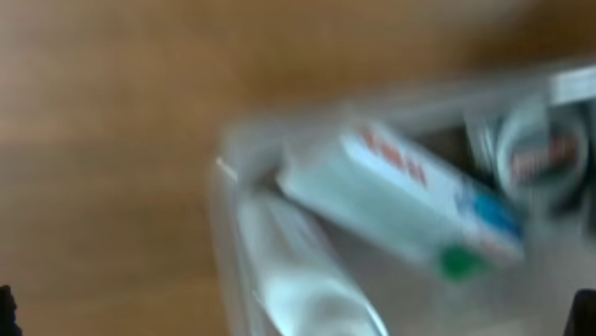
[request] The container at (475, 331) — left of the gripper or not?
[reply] no
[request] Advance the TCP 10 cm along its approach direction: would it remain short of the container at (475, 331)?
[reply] yes
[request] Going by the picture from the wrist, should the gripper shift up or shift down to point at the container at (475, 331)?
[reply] down
